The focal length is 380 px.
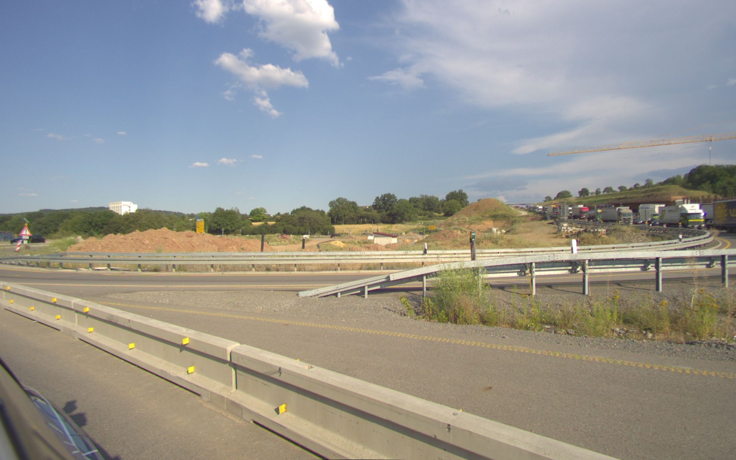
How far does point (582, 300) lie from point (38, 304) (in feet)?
35.9

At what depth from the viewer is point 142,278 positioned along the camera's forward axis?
50.9ft

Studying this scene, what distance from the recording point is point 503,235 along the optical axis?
43857 millimetres

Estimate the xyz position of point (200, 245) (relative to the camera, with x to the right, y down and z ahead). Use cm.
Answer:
(-2218, 226, 5251)

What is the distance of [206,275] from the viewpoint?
661 inches

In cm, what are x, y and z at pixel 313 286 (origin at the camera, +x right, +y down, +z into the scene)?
(-145, 167, 1128)

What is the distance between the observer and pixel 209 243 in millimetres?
55544

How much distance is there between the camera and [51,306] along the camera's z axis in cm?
611

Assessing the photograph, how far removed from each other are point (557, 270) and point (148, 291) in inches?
425

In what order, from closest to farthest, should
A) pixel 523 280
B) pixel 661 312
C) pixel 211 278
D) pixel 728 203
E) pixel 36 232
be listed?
pixel 661 312 < pixel 523 280 < pixel 211 278 < pixel 36 232 < pixel 728 203

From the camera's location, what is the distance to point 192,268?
20.4 metres

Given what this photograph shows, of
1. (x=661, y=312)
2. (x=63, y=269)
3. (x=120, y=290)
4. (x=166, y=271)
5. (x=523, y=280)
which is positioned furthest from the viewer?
(x=63, y=269)

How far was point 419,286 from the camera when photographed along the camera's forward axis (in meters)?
10.8

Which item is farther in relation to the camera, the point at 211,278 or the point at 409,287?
the point at 211,278

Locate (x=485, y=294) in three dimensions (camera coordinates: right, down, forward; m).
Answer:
(2.61, 1.36, 8.11)

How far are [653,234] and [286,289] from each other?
188 ft

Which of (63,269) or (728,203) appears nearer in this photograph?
(63,269)

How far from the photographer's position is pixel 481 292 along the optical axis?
780 centimetres

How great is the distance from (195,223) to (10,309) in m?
76.4

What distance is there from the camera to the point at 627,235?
46.8 m

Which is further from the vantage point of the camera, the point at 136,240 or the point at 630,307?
the point at 136,240

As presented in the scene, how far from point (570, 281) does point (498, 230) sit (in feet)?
111

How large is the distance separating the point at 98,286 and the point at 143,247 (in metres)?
33.9
